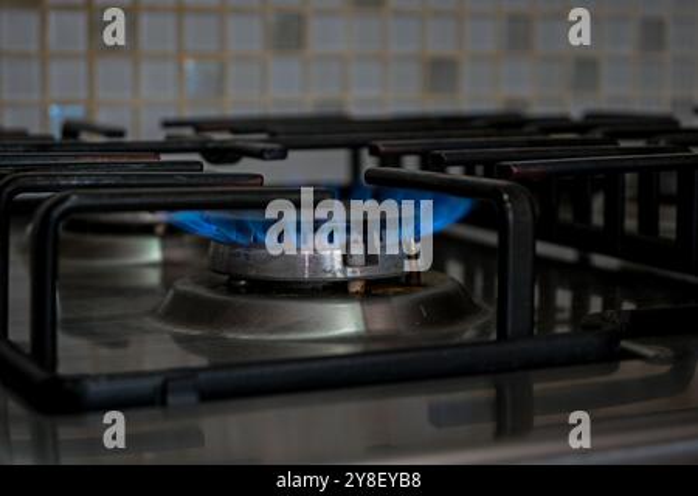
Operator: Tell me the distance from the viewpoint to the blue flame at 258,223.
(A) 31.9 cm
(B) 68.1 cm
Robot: (B)
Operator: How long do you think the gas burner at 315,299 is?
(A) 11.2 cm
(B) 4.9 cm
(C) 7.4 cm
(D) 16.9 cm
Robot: (A)
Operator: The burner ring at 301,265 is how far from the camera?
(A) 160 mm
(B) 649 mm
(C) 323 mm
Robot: (B)
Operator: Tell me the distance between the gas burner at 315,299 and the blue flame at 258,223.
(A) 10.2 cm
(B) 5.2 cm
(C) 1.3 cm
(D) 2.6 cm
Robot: (B)
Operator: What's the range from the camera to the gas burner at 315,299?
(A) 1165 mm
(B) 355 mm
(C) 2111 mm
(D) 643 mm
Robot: (D)
